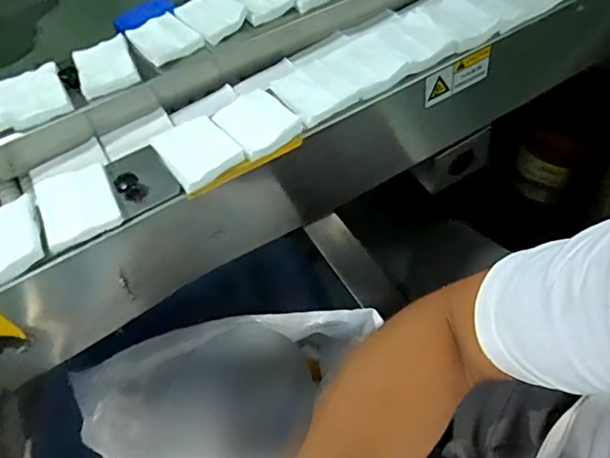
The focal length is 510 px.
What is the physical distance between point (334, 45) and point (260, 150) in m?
0.267

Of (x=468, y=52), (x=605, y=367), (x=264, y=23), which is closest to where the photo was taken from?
(x=605, y=367)

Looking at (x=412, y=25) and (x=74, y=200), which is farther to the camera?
(x=412, y=25)

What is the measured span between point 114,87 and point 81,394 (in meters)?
0.436

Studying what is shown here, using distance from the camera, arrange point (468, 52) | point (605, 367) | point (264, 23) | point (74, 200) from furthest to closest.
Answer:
point (264, 23) > point (468, 52) > point (74, 200) > point (605, 367)

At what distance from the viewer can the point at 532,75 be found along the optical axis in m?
0.763

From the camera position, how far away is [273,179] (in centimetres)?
77.0

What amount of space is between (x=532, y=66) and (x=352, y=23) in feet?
0.925

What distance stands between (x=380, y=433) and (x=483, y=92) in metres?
0.637

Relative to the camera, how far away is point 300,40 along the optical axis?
2.392 ft

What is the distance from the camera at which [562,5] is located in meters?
0.652

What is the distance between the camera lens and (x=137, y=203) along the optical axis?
54.2cm

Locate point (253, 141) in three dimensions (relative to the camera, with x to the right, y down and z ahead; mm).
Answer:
(-52, -95, 558)

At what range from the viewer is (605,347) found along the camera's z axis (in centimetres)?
26.3

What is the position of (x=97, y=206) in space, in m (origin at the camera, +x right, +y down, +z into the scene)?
(-0.203, -0.023, 0.533)

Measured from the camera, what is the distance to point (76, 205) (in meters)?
0.540

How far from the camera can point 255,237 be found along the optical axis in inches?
30.80

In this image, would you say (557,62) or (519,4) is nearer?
(519,4)

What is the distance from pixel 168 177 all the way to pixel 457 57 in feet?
1.200

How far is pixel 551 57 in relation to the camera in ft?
2.407

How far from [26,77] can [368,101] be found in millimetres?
420

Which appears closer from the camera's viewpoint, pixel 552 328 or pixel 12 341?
pixel 552 328

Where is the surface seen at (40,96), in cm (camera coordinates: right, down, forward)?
(-31.0, -15.8, 64.5)
